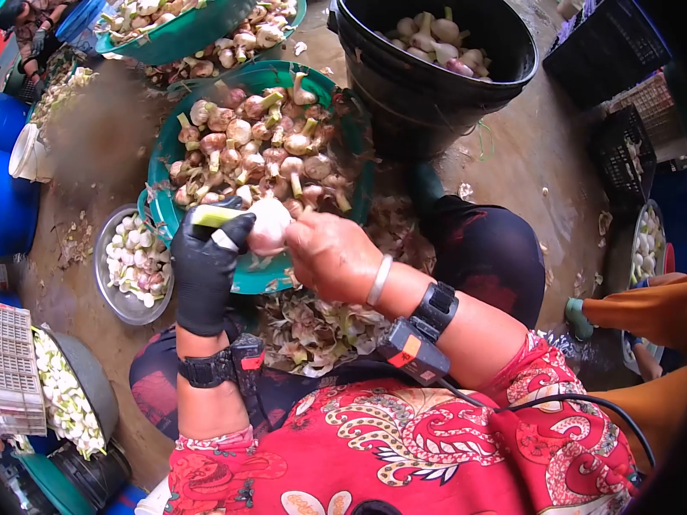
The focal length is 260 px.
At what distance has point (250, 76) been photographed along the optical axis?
19.84 inches

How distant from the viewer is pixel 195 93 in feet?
1.619

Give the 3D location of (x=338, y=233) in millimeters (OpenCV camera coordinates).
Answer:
(-5, -23, 250)

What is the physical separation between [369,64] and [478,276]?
31.7cm

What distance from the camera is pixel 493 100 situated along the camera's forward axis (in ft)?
0.969

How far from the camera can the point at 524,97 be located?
0.647 meters

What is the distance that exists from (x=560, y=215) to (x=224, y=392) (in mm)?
1023

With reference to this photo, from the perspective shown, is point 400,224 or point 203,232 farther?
point 400,224

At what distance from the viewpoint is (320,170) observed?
55.0 cm

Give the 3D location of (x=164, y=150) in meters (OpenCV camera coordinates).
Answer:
(-0.453, -0.274, 0.520)

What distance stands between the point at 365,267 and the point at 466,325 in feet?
0.375

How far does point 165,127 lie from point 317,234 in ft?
1.879

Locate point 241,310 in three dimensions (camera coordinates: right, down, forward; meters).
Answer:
(-0.244, 0.132, 0.598)

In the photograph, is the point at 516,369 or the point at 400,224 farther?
the point at 400,224

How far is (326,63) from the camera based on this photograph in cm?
65.8

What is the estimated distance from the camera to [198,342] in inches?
8.85

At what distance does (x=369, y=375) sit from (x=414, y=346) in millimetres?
145

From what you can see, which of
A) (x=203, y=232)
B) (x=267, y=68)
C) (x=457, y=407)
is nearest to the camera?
(x=457, y=407)

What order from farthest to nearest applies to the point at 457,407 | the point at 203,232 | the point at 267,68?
the point at 267,68 > the point at 203,232 > the point at 457,407

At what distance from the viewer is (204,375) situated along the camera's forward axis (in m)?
0.223

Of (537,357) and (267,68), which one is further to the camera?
(267,68)

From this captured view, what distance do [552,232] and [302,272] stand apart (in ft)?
2.804

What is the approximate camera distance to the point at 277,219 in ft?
0.904
